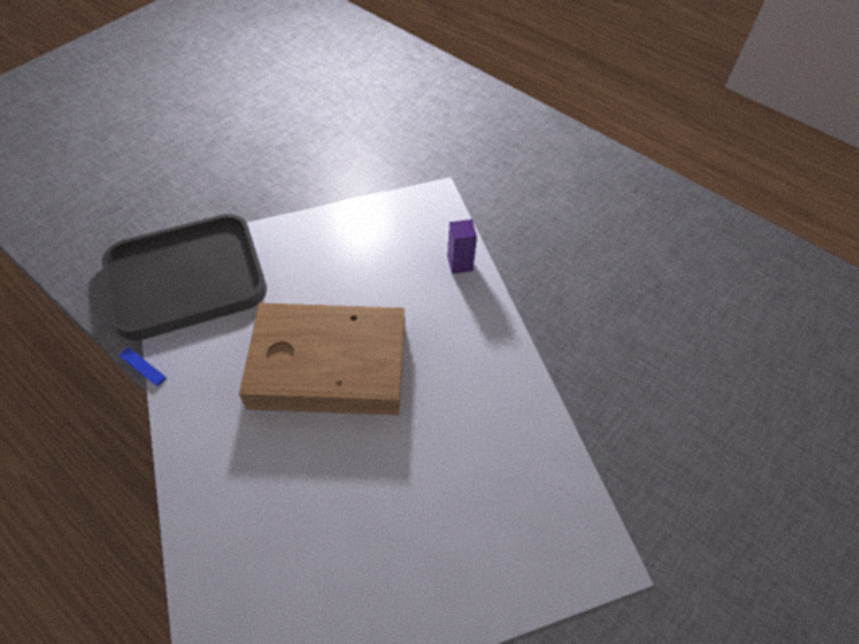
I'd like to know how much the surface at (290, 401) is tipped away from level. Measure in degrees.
88°
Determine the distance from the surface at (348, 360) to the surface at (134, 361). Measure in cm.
24 cm
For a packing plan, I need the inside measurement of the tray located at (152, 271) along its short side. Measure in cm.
13 cm
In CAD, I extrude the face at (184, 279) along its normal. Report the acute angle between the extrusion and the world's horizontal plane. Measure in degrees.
90°
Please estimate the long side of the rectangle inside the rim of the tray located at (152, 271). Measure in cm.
16 cm
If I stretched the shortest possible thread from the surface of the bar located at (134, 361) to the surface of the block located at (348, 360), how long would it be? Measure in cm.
9 cm
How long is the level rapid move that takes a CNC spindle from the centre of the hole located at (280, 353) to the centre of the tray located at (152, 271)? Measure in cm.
18 cm
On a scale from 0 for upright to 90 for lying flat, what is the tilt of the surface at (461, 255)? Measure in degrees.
0°
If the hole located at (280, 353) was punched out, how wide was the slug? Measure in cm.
3 cm
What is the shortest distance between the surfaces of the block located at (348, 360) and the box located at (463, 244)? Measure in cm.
9 cm
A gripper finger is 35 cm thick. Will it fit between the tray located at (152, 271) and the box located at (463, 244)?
no
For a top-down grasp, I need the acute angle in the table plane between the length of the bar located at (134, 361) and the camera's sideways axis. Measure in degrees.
37°
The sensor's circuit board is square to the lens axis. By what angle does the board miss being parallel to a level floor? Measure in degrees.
34°
